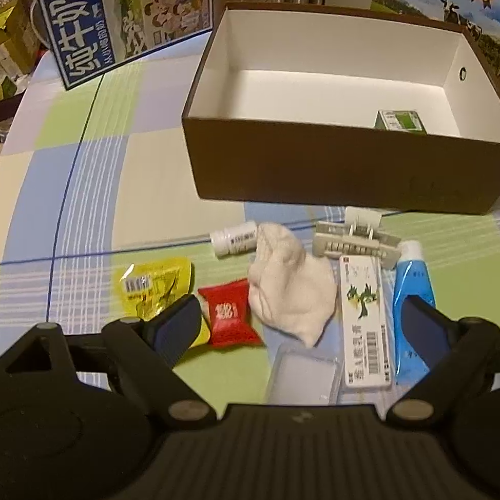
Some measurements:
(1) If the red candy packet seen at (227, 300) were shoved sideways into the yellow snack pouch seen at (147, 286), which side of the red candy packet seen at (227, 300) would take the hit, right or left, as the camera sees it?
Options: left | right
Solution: left
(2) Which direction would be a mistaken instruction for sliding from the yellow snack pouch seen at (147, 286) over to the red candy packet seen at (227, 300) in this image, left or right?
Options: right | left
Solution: left
